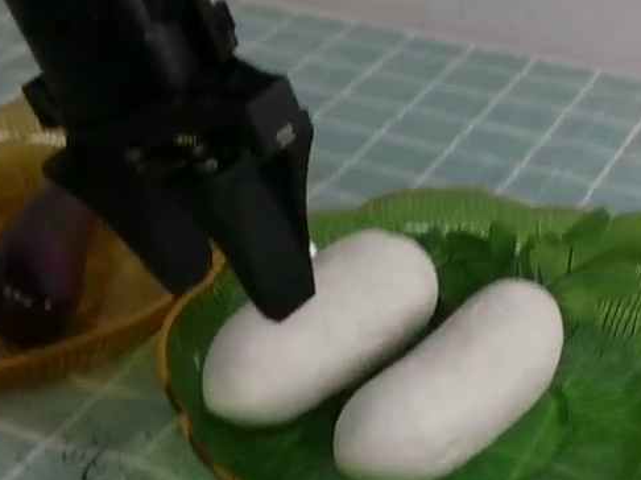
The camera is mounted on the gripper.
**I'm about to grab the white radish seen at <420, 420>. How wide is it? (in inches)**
2.0

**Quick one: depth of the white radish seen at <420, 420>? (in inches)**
18.5

